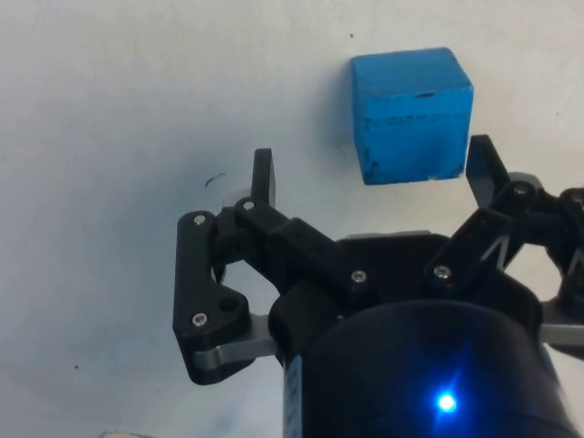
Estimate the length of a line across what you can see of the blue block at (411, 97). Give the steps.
Physical size ≈ 6.7 cm
Endpoints: (408, 51), (419, 180)
Size in pixels = √((419 − 408)² + (180 − 51)²) = 129 px
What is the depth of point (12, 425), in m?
0.495
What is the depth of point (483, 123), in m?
0.314
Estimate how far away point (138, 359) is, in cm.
43.9
